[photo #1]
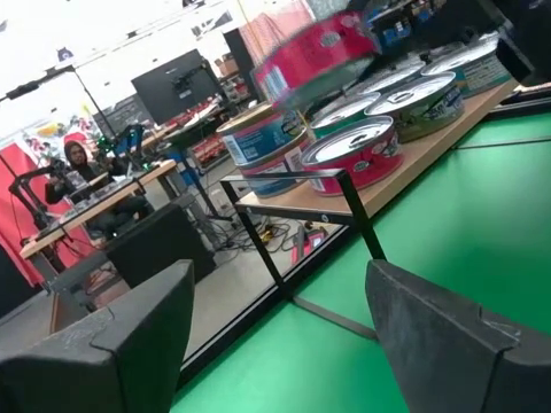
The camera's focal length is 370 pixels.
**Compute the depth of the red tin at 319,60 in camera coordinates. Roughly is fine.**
Maybe 23 centimetres.

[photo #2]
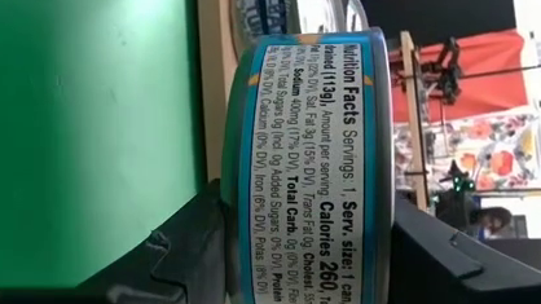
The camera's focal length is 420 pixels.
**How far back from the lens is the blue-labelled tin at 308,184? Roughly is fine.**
8 centimetres from the camera.

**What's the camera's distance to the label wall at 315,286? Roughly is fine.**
Depth: 8 centimetres.

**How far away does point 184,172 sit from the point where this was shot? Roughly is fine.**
It's roughly 40 centimetres from the lens.

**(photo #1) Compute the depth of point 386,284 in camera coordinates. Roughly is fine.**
Maybe 9 centimetres.

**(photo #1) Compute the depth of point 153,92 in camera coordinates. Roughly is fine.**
It's 297 centimetres away.

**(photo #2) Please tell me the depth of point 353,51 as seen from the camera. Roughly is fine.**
Approximately 9 centimetres.

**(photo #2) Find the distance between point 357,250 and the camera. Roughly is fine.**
It's roughly 8 centimetres from the lens.

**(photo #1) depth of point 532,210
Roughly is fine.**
The camera is 42 centimetres from point 532,210.

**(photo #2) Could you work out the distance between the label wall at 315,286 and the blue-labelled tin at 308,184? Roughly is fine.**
approx 2 centimetres

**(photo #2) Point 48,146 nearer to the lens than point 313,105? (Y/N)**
N.

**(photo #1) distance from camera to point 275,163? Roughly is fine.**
Depth: 37 centimetres.

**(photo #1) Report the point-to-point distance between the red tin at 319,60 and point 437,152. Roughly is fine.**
About 15 centimetres apart.

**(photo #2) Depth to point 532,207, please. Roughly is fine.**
Roughly 411 centimetres.

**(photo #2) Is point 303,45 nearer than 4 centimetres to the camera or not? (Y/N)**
N.

